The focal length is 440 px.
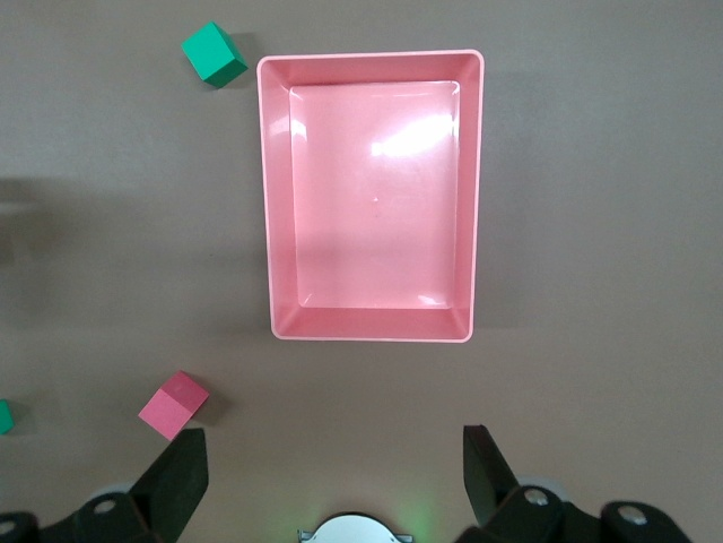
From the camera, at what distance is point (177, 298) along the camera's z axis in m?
0.644

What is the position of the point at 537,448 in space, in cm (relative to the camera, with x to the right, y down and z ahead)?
(25.8, 26.1, 64.8)

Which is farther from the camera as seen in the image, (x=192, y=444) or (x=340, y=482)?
(x=340, y=482)

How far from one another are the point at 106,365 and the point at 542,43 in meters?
0.768

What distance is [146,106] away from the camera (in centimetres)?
58.6

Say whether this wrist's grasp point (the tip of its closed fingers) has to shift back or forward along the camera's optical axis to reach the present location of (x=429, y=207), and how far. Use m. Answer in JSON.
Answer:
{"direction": "forward", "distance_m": 0.418}

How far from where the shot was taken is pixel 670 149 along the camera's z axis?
54.1cm

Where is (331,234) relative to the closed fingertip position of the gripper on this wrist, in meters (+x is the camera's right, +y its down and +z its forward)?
(-0.034, -0.113, 0.440)

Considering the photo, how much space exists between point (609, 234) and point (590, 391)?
0.226m

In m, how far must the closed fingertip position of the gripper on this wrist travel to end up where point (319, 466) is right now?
0.581

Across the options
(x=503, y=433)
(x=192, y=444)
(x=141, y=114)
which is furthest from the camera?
(x=503, y=433)

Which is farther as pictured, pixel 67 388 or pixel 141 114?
pixel 67 388

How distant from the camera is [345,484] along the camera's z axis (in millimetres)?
691

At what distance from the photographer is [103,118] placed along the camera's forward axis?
594 millimetres

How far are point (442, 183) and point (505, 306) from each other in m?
0.190

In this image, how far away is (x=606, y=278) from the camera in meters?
0.584

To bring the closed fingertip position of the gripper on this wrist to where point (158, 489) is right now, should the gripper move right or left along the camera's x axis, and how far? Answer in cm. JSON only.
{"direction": "left", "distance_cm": 4.3}

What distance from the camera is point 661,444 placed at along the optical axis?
2.065ft

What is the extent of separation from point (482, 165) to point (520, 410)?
354 mm

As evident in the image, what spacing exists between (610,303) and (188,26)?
668mm

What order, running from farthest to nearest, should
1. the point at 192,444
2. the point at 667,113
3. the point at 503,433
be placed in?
the point at 503,433 → the point at 667,113 → the point at 192,444

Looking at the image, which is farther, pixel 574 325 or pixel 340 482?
pixel 340 482

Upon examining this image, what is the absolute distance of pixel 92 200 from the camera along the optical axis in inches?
24.50

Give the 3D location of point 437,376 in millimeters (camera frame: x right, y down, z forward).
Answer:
(107, 149, 636)

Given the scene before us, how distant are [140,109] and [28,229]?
254mm

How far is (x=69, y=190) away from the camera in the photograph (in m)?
0.622

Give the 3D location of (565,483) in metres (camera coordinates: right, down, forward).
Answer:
(0.305, 0.319, 0.657)
